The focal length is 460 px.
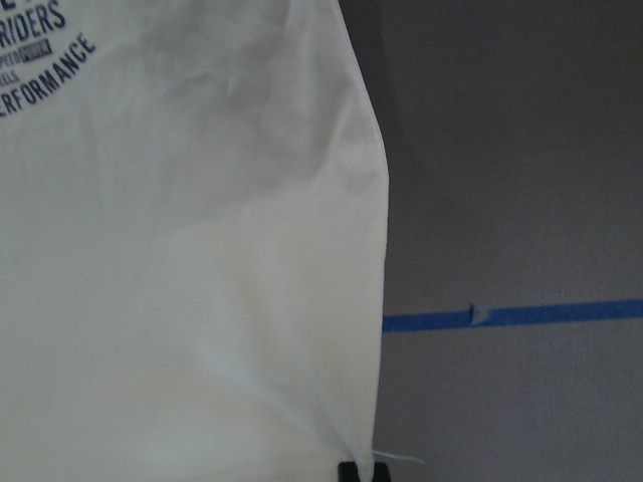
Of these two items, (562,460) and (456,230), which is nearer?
(456,230)

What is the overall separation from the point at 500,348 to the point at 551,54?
0.148 m

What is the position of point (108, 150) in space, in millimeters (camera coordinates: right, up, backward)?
(-115, 48, -250)

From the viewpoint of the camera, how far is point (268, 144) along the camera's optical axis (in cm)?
23.0

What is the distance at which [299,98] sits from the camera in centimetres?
22.1

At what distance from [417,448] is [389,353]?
67 millimetres

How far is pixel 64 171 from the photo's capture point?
25.8 centimetres

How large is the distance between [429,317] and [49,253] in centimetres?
22.1

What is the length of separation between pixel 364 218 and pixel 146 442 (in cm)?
18.8

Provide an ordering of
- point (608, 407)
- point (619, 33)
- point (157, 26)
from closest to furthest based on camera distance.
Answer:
point (619, 33) < point (157, 26) < point (608, 407)

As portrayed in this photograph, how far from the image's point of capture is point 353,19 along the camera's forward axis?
0.207 m

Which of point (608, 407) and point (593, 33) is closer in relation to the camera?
point (593, 33)

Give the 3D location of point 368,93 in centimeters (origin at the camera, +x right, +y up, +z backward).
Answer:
(2.1, 6.8, -21.6)

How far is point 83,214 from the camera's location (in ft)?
0.861

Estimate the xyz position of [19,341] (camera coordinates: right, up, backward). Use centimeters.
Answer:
(-18.9, -6.4, -28.8)

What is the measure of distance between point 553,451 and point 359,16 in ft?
0.840

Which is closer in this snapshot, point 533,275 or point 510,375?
point 533,275

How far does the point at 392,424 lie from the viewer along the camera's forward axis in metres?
0.279

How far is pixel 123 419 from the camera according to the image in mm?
280

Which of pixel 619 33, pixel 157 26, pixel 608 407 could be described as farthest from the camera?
pixel 608 407

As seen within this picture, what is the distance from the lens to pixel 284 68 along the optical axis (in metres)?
0.218

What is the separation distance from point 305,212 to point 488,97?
0.328 ft

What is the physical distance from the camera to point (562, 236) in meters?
0.225
